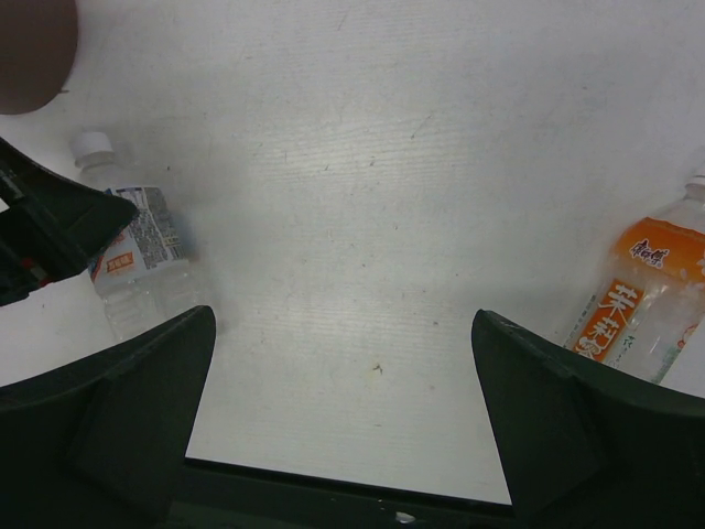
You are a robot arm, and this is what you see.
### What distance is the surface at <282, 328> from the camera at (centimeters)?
The surface at <282, 328> sits about 37.2 centimeters away.

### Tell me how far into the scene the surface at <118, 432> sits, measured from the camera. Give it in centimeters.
The depth is 8.9 centimeters.

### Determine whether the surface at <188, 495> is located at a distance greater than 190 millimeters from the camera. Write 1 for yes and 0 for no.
1

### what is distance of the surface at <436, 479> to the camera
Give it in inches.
It's 14.1 inches away.

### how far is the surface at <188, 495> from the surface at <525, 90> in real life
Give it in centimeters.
It's about 46.4 centimeters.

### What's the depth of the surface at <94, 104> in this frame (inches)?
Roughly 15.2 inches.

